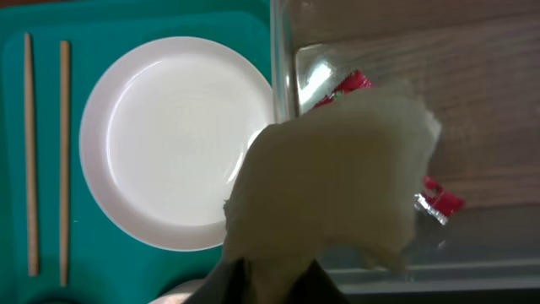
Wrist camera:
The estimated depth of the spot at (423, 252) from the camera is 243mm.
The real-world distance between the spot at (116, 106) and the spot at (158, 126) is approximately 42mm.
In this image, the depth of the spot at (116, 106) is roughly 254mm.
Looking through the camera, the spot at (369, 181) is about 103mm away.
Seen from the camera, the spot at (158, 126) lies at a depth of 256mm.
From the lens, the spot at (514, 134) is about 236mm away.
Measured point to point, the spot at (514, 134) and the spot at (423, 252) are 130mm apart.
